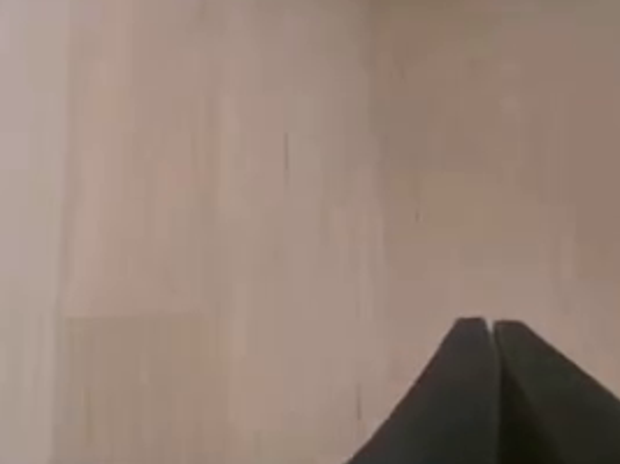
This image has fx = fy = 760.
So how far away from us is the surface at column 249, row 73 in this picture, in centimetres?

~24.1 cm.

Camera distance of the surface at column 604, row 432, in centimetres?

~6.8 cm.

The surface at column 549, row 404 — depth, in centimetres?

~7.7 cm.

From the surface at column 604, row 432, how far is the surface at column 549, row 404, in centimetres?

~0.9 cm.

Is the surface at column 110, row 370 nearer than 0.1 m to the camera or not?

Nope.

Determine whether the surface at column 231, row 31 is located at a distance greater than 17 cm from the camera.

Yep.

